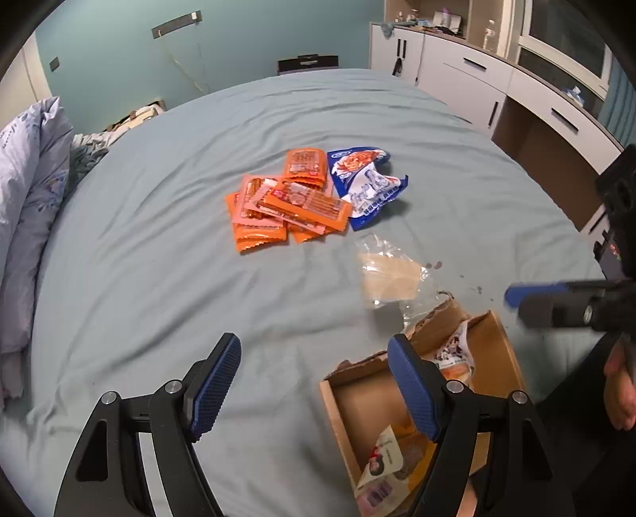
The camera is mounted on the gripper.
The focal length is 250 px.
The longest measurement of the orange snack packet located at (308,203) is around 11 centimetres.
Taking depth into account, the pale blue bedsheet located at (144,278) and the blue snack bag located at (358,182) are 34 centimetres apart.
